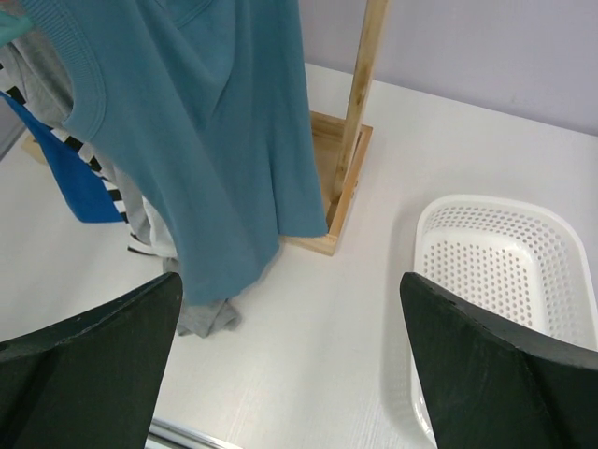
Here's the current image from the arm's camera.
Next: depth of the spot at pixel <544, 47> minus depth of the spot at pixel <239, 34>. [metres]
0.289 metres
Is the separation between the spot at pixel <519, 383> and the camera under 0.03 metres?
no
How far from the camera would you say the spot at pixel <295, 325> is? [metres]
0.557 metres
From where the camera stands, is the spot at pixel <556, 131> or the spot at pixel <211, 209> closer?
the spot at pixel <211, 209>
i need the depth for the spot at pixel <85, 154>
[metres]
0.473 metres
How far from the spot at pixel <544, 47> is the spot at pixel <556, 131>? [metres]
0.184 metres
